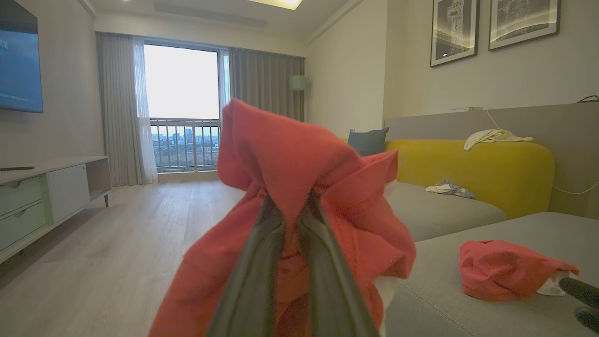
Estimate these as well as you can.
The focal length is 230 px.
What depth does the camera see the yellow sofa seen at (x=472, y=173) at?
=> approximately 1.320m
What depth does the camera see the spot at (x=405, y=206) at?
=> approximately 1.108m
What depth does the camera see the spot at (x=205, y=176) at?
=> approximately 3.646m
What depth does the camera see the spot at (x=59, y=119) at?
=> approximately 1.995m
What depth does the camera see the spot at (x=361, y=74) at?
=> approximately 2.782m
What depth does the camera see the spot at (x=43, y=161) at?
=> approximately 1.561m
